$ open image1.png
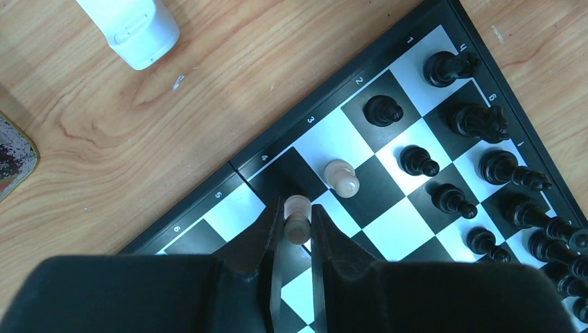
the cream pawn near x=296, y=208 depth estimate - 5.9 inches
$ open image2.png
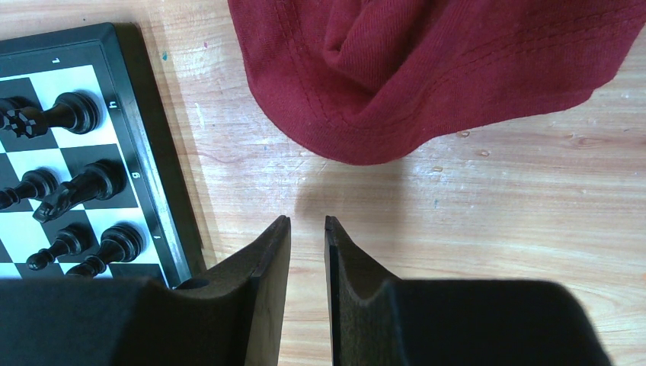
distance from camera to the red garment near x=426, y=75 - 3.2 inches
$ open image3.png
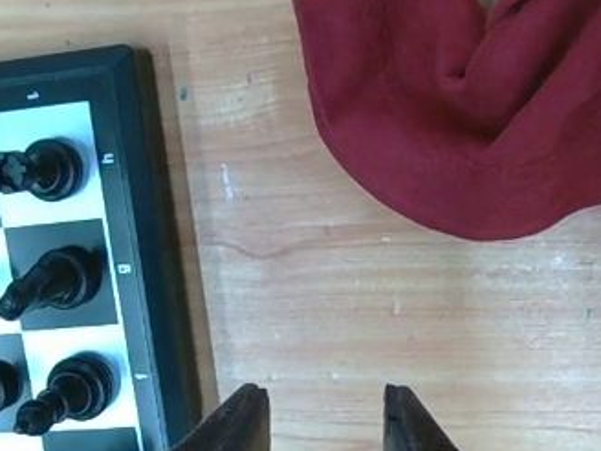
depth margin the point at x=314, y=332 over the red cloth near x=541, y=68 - 2.3 inches
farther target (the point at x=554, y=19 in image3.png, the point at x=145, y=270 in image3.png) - the point at x=145, y=270 in image3.png
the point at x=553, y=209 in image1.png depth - 6.9 inches
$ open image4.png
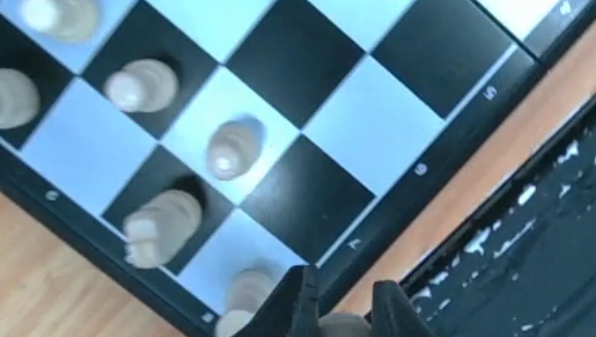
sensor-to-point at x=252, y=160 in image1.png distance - 6.3 inches
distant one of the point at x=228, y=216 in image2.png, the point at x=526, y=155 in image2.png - the point at x=228, y=216 in image2.png
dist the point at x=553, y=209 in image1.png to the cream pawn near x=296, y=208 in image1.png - 6.1 inches
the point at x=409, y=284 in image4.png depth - 9.6 inches
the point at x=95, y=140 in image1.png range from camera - 6.7 inches
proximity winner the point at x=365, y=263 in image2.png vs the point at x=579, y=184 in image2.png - the point at x=365, y=263 in image2.png
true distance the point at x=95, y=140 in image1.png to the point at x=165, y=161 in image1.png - 1.6 inches
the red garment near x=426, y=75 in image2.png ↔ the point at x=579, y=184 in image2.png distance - 3.8 inches
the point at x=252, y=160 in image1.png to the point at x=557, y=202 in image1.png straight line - 7.1 inches
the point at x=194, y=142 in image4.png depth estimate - 8.8 inches
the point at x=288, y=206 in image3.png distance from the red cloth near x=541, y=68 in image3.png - 3.4 inches
